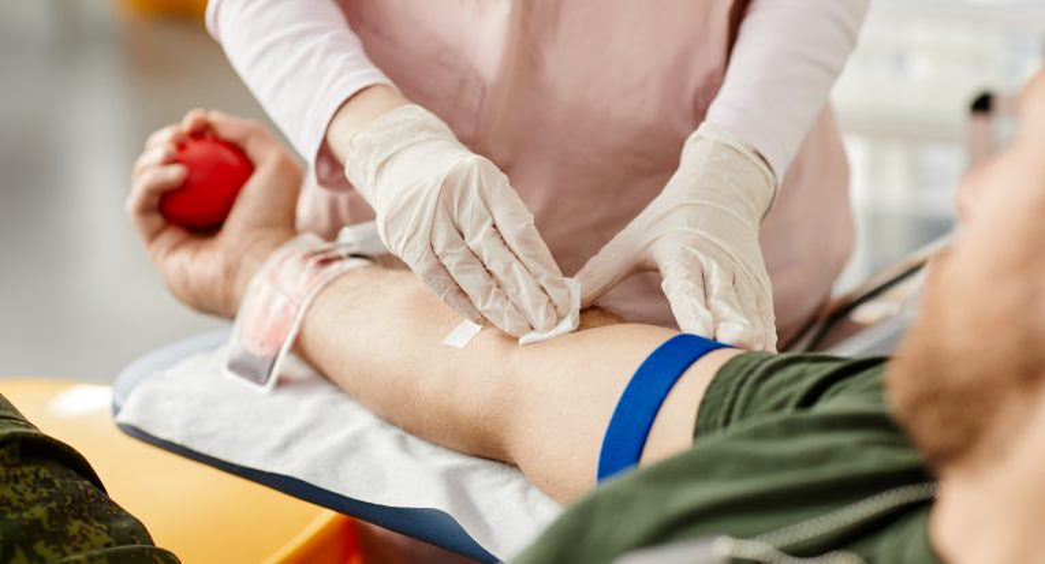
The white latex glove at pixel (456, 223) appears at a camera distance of four feet.
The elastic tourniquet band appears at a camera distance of three feet.
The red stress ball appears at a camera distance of four feet.
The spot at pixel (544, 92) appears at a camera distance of four feet.
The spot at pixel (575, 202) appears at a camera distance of four feet.
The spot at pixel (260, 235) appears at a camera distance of four feet.
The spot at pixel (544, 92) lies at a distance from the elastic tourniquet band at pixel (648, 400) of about one foot.
